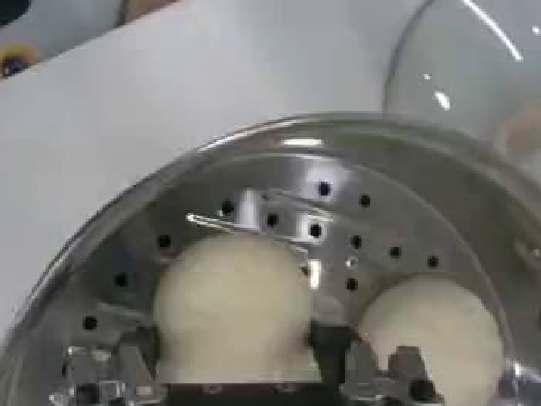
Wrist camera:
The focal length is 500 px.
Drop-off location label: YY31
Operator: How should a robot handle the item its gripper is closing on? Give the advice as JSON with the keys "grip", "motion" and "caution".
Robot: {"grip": "light, even pressure from both sides", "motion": "lift slowly straight up", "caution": "it may be soft, so avoid squeezing it out of shape"}
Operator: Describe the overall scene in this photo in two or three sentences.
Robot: A round metal steamer with a perforated base sits on a pale surface, holding two smooth, off-white buns. A gripper reaches in from the bottom edge around one of them. A clear lid is partly visible at the upper right.
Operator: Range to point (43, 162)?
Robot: 36.3 cm
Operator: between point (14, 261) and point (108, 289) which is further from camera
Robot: Point (14, 261)
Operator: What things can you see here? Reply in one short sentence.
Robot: I can see two pale buns, a metal steamer with holes, a clear lid, a gripper and a pale tabletop.
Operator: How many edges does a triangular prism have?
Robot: Nine edges
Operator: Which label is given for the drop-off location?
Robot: The drop-off location label is YY31.
